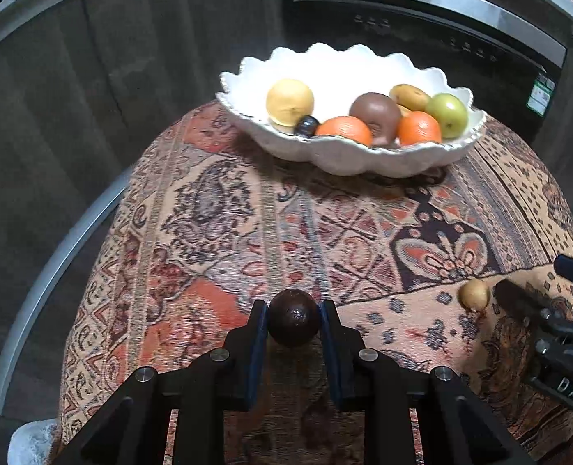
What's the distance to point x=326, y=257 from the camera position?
18 cm
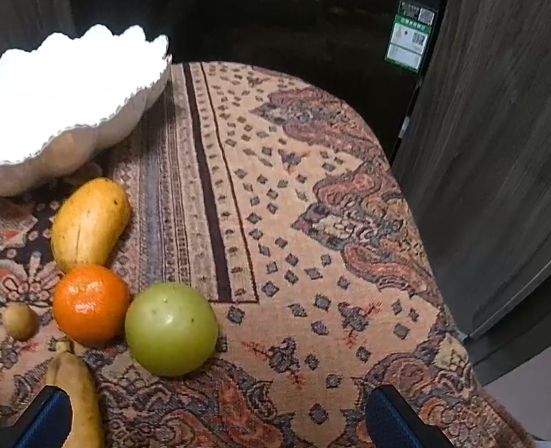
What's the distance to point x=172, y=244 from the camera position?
23 cm
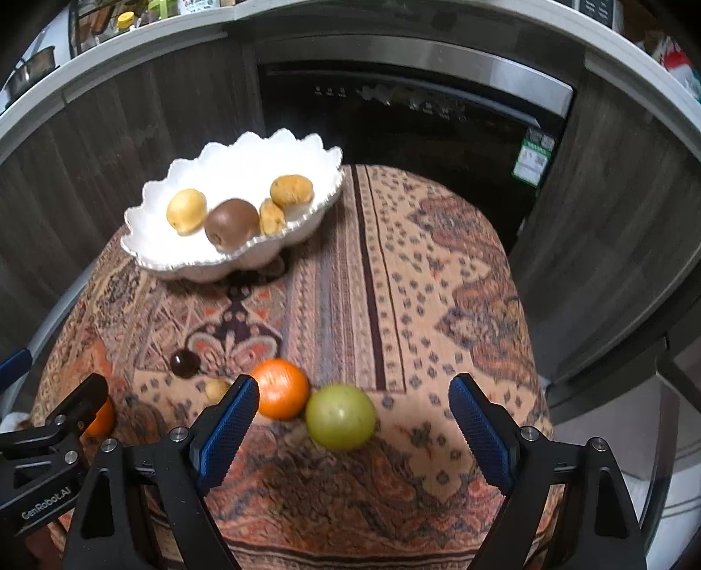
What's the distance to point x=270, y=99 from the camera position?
50 cm
